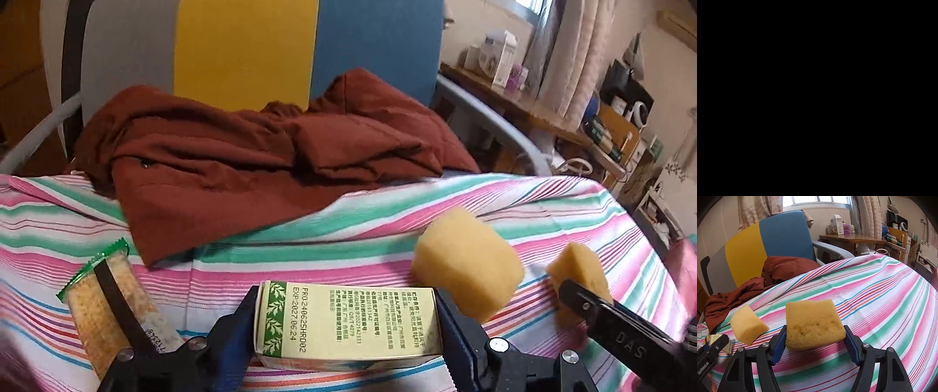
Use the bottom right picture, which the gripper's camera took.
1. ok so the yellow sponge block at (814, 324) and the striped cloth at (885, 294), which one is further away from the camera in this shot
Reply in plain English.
Out of the yellow sponge block at (814, 324) and the striped cloth at (885, 294), the one further from the camera is the striped cloth.
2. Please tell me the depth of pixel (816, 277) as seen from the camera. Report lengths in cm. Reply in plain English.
The range from the camera to pixel (816, 277) is 22.2 centimeters.
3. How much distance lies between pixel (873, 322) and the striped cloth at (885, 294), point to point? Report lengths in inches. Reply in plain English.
In the real scene, pixel (873, 322) and the striped cloth at (885, 294) are separated by 3.1 inches, point to point.
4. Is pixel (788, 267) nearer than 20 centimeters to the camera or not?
No
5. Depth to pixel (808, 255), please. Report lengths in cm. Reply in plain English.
The z-distance from the camera to pixel (808, 255) is 68.0 centimeters.
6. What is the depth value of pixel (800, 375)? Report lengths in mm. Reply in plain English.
The depth of pixel (800, 375) is 86 millimeters.
